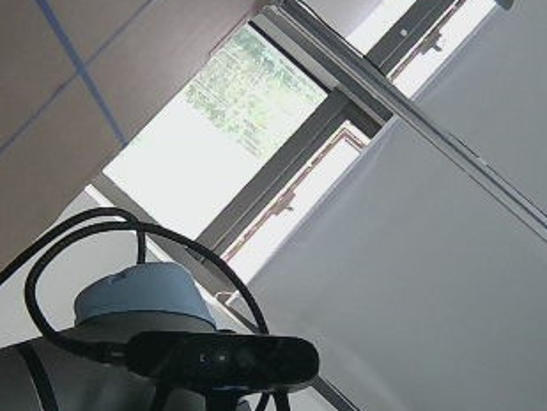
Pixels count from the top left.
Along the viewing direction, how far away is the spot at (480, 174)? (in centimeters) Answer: 146 cm
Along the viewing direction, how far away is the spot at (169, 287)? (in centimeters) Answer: 52 cm
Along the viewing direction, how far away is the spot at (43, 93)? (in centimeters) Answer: 103 cm
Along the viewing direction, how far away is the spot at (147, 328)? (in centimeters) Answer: 48 cm
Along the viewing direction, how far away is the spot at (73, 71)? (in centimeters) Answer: 106 cm
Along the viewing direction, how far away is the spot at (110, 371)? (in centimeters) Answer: 46 cm
